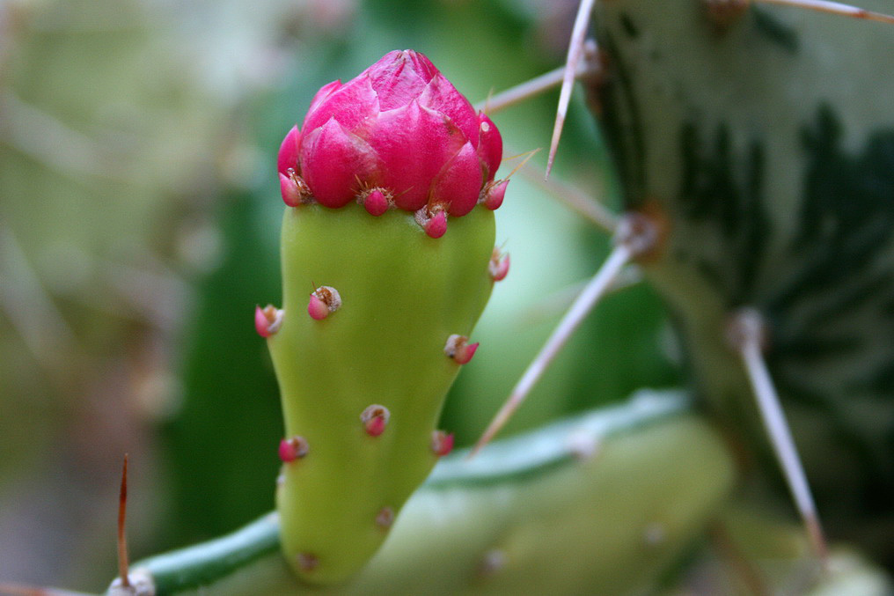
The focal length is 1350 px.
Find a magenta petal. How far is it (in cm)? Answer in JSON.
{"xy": [413, 151], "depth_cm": 13.8}
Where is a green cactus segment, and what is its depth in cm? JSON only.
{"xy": [368, 369], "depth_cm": 14.8}
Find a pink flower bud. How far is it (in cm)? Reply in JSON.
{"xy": [392, 143], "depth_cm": 13.8}
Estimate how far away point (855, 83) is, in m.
0.189
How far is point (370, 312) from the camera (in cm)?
14.4
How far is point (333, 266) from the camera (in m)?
0.141
